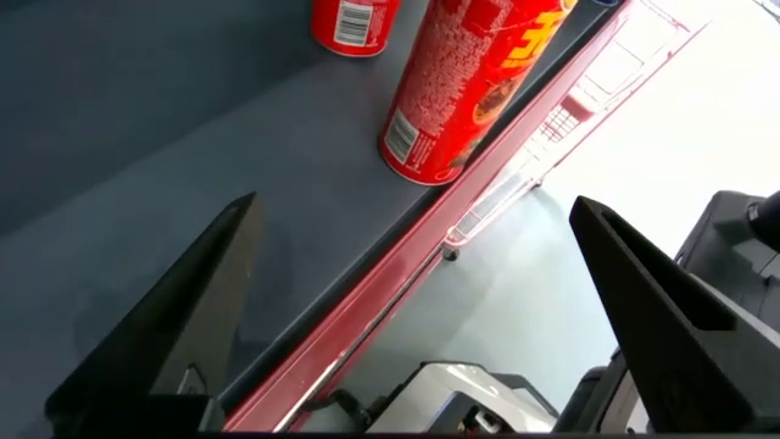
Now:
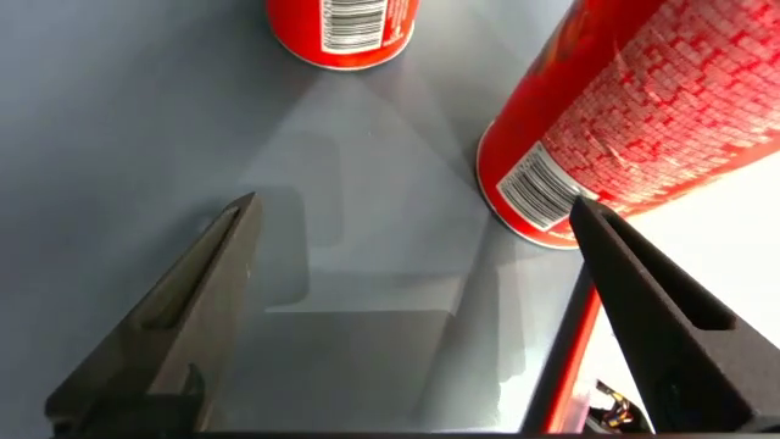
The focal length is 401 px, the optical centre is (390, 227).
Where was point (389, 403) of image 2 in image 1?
[316, 207]
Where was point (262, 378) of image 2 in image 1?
[255, 180]
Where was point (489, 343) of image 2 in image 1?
[376, 198]
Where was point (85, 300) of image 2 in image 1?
[175, 125]
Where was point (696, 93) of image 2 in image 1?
[452, 63]
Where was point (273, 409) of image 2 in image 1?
[257, 193]
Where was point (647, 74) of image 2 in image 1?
[440, 57]
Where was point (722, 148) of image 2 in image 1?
[466, 90]
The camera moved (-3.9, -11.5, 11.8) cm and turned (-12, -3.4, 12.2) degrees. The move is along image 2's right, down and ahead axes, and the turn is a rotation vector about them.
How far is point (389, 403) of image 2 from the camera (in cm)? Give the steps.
Match in image 1: (316, 207)
Lens distortion: small
Without the rotation = (316, 207) rotated by (12, 3.4, -12.2) degrees = (327, 136)
Shift in y = 136 − 403 = -267 px
Pixels from centre = 136 − 227 = -91 px
Depth = (focal length × move down − pixels from centre × move ahead) ÷ shift = (401 × (-11.5) − (-91) × 11.8) ÷ (-267) = (-4611.5 − (-1073.8)) ÷ (-267) = -3537.7 ÷ (-267) = 13.2 cm
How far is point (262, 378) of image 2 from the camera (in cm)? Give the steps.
Match in image 1: (255, 180)
Lens distortion: small
Without the rotation = (255, 180) rotated by (12, 3.4, -12.2) degrees = (260, 122)
Shift in y = 122 − 378 = -256 px
Pixels from centre = 122 − 227 = -105 px
Depth = (focal length × move down − pixels from centre × move ahead) ÷ shift = (401 × (-11.5) − (-105) × 11.8) ÷ (-256) = (-4611.5 − (-1239)) ÷ (-256) = -3372.5 ÷ (-256) = 13.2 cm
